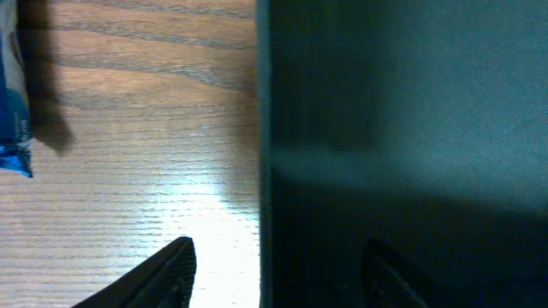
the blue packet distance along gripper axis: 1.4 inches
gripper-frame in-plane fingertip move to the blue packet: left by 4.2 inches; up by 1.1 inches
